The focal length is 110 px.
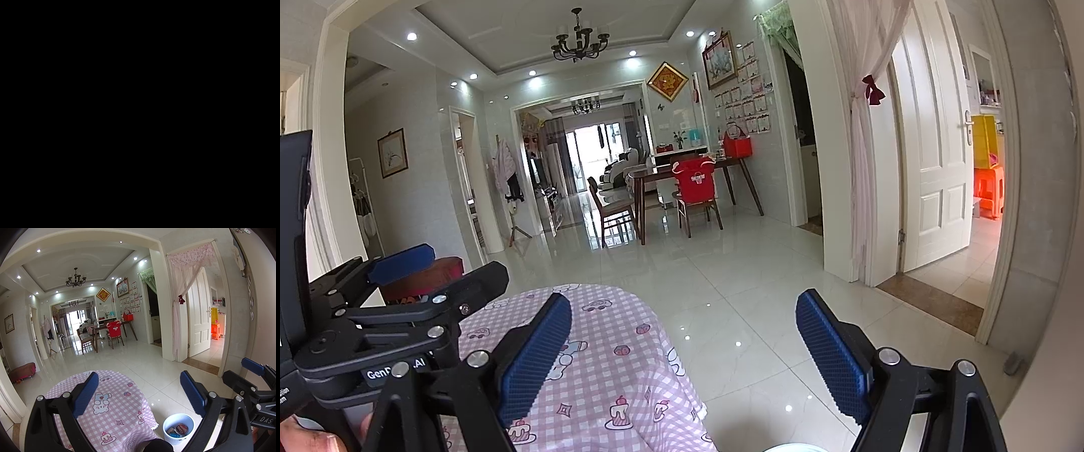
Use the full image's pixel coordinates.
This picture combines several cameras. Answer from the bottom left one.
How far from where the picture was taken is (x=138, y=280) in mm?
2650

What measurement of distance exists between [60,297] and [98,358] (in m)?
3.202

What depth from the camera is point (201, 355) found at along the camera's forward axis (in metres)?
1.943

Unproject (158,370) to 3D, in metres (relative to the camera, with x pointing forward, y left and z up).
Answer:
(1.733, -0.327, -0.456)

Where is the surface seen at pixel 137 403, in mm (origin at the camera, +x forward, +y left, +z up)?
(369, 6, -236)

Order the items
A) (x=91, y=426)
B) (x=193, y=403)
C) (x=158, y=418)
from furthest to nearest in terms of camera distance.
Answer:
1. (x=158, y=418)
2. (x=91, y=426)
3. (x=193, y=403)

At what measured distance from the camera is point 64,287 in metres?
2.852

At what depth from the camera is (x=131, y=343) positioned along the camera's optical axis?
3.324 meters

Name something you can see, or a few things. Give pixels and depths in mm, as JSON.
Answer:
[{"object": "doorway", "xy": [203, 331], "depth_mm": 1954}, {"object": "dining table", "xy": [100, 328], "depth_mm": 2927}, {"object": "bin", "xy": [178, 428], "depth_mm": 639}, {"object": "cloth-covered table", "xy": [110, 402], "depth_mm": 376}]

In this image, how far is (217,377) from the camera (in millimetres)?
1208

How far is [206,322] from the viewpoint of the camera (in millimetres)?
1930

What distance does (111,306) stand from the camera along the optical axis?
4391 mm

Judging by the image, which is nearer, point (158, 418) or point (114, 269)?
point (158, 418)

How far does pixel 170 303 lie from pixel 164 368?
3.657 ft

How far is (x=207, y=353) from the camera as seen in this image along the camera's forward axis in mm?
1977

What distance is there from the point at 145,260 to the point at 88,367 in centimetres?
306.1

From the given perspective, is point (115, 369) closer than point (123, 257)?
Yes

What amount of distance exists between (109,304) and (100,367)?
3216mm
